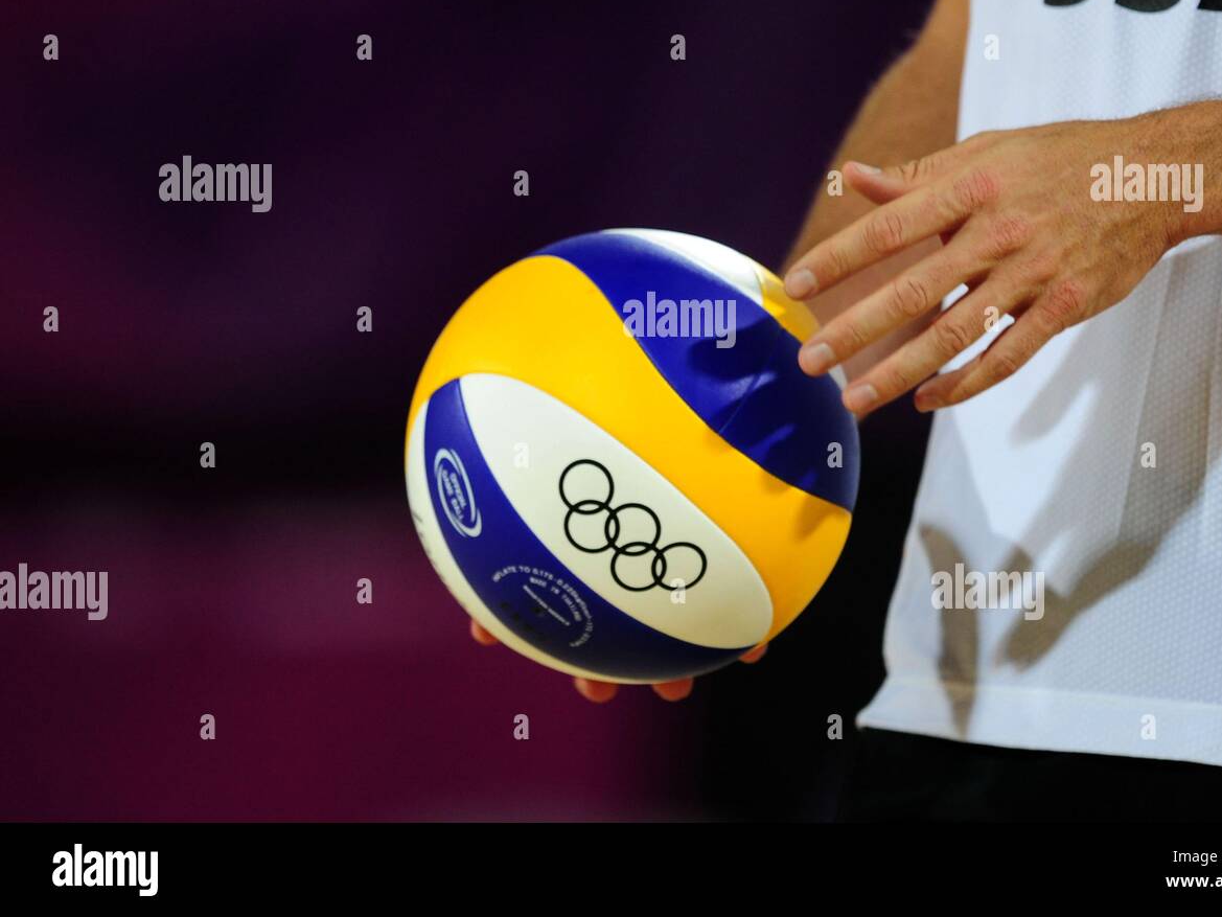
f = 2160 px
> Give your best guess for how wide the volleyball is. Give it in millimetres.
Width-wise, the volleyball comes in at 210 mm.
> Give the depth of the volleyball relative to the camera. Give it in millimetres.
From where the picture was taken, the volleyball is about 993 mm away.
